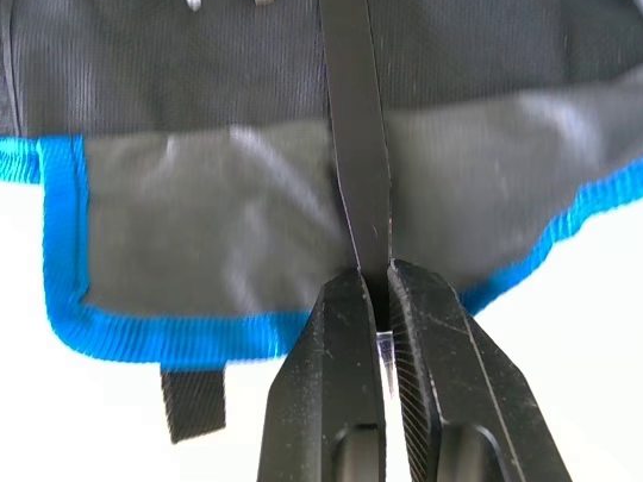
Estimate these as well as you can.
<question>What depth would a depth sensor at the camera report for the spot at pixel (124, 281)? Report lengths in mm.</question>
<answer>108 mm</answer>
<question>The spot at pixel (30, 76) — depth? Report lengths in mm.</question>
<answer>113 mm</answer>
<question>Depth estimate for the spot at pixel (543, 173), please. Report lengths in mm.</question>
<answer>107 mm</answer>
